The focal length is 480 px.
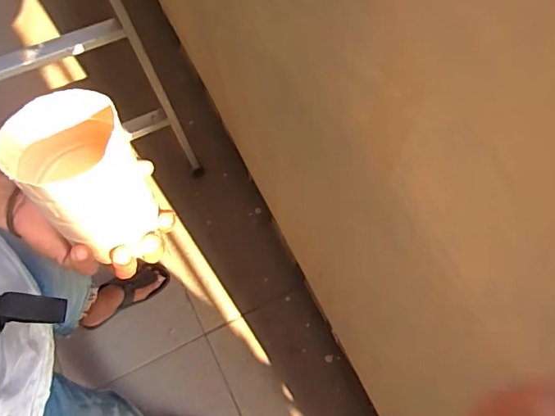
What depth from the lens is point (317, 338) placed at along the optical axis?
54.00 inches

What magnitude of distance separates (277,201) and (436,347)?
0.63m

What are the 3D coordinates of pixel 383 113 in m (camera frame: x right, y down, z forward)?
(0.125, -0.112, 0.556)

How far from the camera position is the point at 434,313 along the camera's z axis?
1.18 m

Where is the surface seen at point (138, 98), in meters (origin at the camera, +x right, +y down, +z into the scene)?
(-0.395, -0.311, 1.369)

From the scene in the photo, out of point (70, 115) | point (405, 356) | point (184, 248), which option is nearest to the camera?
point (70, 115)

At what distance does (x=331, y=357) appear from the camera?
1353 mm

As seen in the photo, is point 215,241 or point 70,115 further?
point 215,241

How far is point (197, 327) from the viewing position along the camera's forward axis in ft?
4.53

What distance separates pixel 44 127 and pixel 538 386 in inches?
14.47

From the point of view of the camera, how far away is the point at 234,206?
1518 millimetres

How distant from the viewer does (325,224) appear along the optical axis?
54.60 inches

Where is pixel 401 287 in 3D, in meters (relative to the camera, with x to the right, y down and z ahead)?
(0.326, 0.210, 1.238)

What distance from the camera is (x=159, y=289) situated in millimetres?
1407

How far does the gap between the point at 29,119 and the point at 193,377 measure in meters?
1.08

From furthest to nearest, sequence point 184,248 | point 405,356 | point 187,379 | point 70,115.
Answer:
1. point 184,248
2. point 187,379
3. point 405,356
4. point 70,115

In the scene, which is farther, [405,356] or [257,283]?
[257,283]

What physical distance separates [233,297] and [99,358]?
1.295 ft

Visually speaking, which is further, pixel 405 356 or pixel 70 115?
pixel 405 356

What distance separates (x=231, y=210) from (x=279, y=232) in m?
0.18

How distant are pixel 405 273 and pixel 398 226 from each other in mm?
125

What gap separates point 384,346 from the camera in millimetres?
1213

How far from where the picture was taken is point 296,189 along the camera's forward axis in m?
1.48
